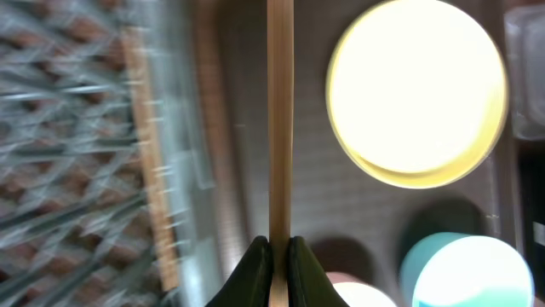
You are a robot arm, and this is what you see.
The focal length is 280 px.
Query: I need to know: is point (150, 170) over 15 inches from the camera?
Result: no
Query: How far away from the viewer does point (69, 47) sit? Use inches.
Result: roughly 9.6 inches
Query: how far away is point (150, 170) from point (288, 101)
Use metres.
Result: roughly 0.212 metres
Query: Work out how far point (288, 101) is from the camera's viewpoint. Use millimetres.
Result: roughly 83 millimetres
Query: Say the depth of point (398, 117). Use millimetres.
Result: roughly 287 millimetres
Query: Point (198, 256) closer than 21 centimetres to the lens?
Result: no
